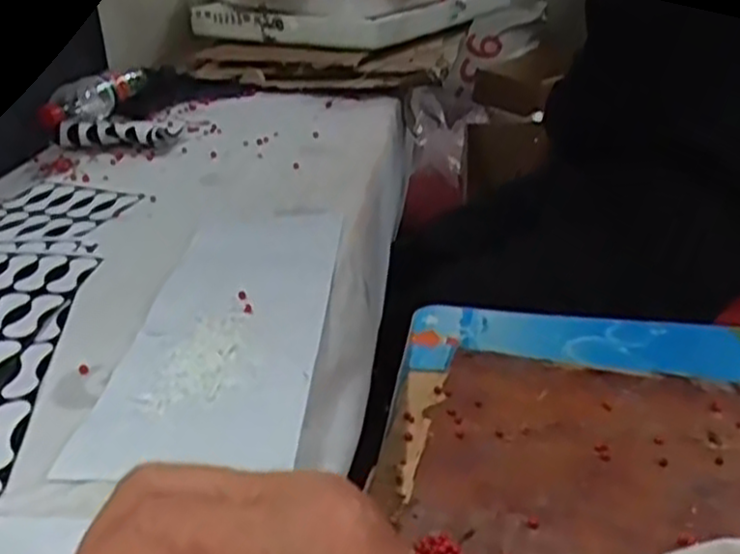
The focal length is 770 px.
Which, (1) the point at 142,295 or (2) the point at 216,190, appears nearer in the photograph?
(1) the point at 142,295

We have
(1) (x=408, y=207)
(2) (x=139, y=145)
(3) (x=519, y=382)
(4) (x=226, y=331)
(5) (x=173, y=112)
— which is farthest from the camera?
(1) (x=408, y=207)

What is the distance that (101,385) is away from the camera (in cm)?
54.8

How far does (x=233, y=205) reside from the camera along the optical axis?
856 millimetres

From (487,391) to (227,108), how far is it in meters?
0.612

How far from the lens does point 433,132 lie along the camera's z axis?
1.844 m

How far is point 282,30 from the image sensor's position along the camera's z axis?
1379mm

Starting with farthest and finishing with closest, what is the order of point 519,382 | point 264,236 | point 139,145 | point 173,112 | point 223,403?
point 173,112
point 139,145
point 519,382
point 264,236
point 223,403

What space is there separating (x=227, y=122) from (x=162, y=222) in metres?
0.353

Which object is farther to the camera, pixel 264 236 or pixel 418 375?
pixel 418 375

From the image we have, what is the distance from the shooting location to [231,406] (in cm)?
51.1

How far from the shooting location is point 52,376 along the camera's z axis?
21.88 inches

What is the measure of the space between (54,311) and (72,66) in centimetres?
70.1

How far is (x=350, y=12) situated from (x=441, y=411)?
78.9 centimetres

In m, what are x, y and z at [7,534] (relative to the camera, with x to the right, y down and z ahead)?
(-0.187, 0.133, 0.399)

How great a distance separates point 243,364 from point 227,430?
76mm

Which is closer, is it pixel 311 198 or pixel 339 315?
pixel 339 315

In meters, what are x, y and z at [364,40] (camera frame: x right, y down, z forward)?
(-0.009, -0.389, 1.271)

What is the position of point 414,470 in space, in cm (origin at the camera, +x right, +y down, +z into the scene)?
(4.3, 18.5, 73.8)

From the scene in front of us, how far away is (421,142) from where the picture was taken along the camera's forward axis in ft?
6.143

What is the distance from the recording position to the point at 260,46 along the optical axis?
1428 millimetres

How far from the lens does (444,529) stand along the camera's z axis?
68.5 centimetres

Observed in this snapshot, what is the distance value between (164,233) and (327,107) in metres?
0.448
